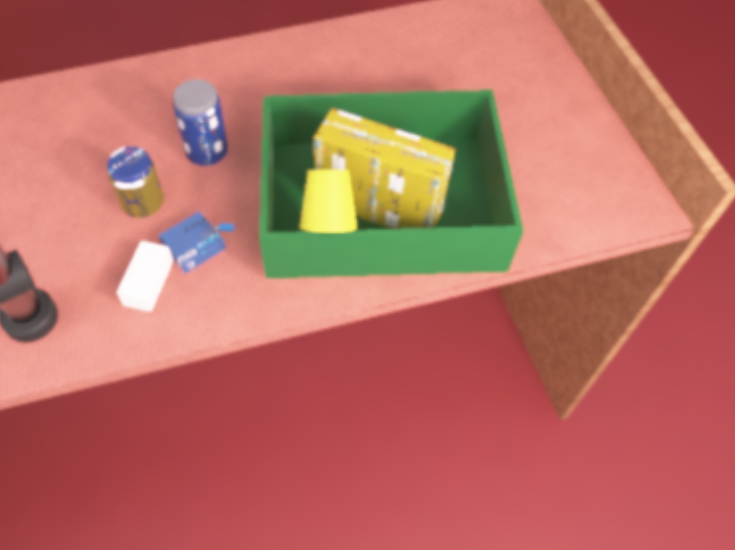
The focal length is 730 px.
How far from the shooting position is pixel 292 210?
4.152 feet

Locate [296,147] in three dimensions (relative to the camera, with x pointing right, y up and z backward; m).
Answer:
(-0.134, 0.238, -1.340)

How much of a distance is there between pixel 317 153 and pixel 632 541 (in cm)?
134.8

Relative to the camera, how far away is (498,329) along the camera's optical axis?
2.188 metres

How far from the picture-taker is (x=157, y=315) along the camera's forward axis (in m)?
1.153

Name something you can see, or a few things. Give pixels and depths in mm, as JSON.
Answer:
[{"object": "jar", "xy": [135, 183], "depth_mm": 1168}, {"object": "block", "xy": [145, 275], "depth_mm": 1140}, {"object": "box", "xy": [385, 171], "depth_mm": 1130}, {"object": "cup", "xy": [327, 202], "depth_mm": 1093}]

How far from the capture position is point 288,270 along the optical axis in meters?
1.175

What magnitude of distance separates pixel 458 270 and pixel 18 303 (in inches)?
26.86

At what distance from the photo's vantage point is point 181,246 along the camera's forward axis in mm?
1189

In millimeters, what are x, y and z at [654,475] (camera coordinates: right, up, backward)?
(742, -519, -1989)

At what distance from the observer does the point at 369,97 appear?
4.116ft

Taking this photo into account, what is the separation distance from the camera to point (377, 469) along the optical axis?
195.9 centimetres

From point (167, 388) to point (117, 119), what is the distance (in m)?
0.924

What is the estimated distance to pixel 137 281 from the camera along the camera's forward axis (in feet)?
3.721
